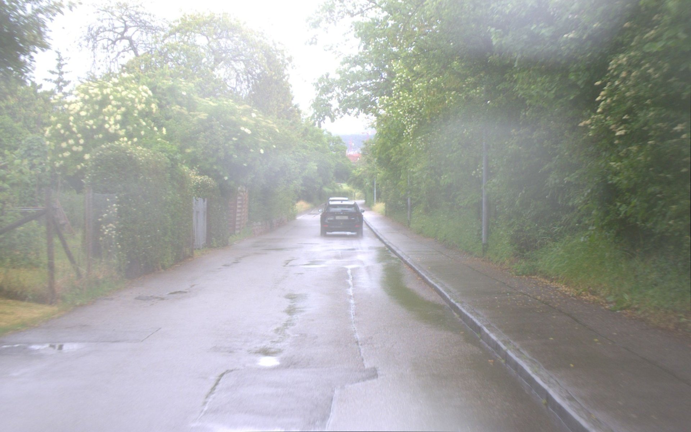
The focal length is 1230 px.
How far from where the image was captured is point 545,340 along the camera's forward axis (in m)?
11.4

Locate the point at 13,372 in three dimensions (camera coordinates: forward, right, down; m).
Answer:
(10.39, -2.77, 1.35)

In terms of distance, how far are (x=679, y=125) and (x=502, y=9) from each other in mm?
2603

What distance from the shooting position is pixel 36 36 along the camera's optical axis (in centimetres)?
1267

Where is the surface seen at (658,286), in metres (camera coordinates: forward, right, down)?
(13.66, 3.49, 0.82)

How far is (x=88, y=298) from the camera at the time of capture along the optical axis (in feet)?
55.5

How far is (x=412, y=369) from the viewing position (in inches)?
418

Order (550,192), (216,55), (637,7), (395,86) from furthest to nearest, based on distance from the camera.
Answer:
(216,55)
(395,86)
(550,192)
(637,7)

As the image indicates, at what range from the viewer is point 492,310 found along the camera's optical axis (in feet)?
48.5

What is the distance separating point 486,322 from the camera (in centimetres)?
1343

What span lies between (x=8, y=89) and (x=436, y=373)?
18.0 feet

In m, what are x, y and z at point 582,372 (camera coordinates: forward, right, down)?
(9.50, 1.84, 1.23)

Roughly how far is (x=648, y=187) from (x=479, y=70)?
9.90 meters

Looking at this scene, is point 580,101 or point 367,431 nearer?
point 367,431

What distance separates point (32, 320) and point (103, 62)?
140 feet

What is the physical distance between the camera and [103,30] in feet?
178

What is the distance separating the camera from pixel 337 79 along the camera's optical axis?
3246 centimetres

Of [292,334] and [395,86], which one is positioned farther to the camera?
[395,86]

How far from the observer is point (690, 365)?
9.55 metres

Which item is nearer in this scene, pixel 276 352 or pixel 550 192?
pixel 276 352

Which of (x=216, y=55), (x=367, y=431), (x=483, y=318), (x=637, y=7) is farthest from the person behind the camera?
(x=216, y=55)

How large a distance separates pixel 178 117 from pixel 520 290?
2560 centimetres

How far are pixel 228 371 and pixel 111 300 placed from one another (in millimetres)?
7415
